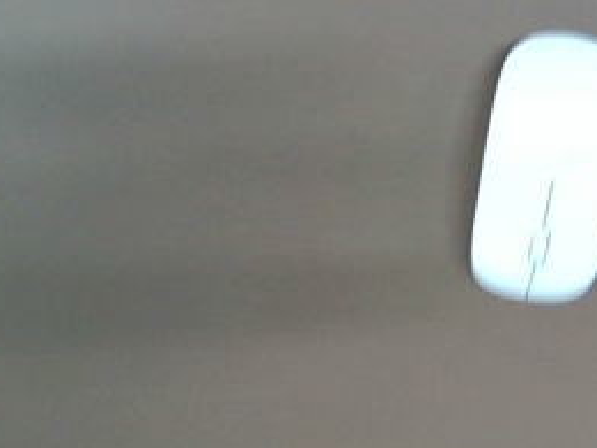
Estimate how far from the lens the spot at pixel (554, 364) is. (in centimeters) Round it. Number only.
39
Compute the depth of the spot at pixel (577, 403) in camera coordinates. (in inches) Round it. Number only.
16
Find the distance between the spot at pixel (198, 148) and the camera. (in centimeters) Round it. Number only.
39
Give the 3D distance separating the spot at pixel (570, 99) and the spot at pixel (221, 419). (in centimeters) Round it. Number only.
21
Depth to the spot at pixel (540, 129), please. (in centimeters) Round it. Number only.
35
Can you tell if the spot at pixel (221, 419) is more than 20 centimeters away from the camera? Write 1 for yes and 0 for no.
1
